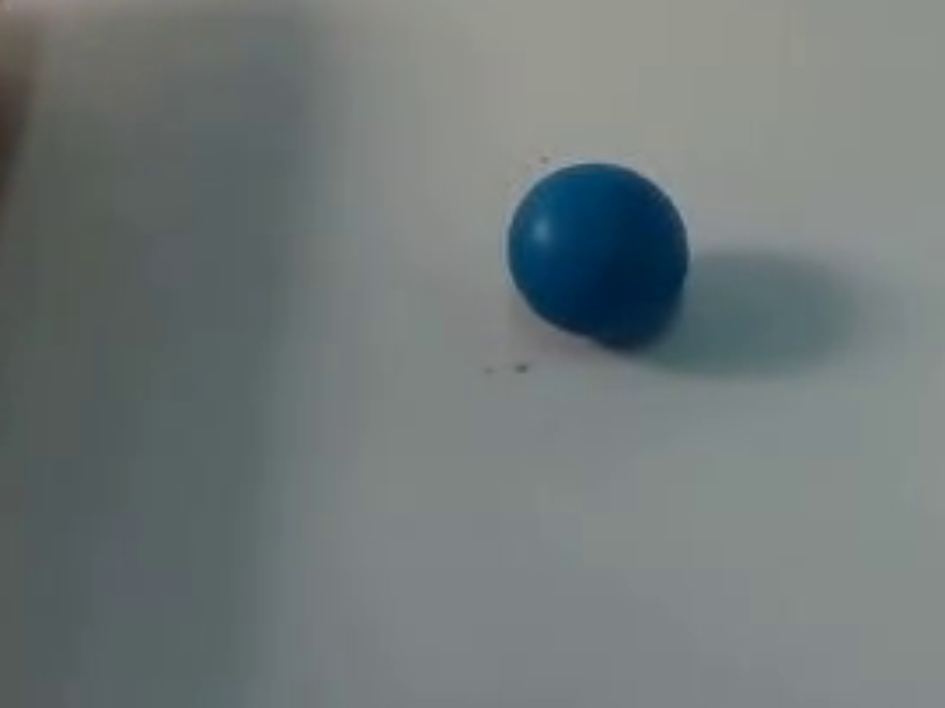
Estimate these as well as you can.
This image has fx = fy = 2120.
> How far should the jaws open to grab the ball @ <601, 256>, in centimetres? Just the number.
4.4
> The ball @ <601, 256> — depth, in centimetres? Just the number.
50.0
